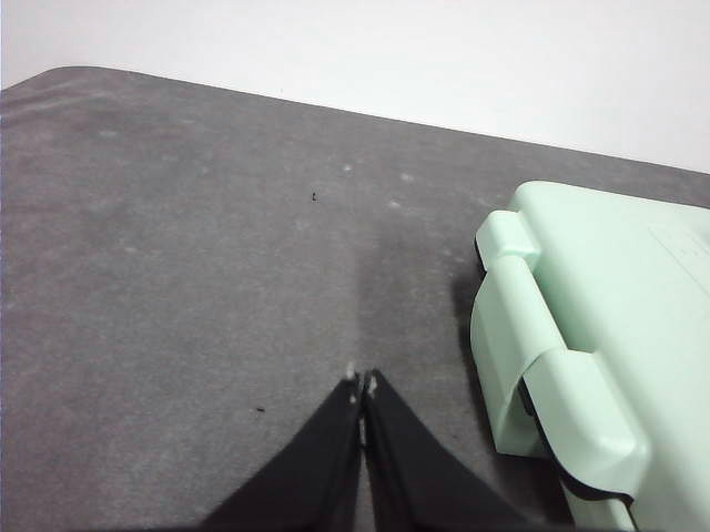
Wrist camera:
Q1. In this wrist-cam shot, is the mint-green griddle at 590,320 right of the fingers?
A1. yep

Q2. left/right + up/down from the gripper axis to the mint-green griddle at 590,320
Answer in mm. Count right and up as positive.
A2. 98, -28

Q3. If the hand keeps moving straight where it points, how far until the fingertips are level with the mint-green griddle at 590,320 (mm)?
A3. 93

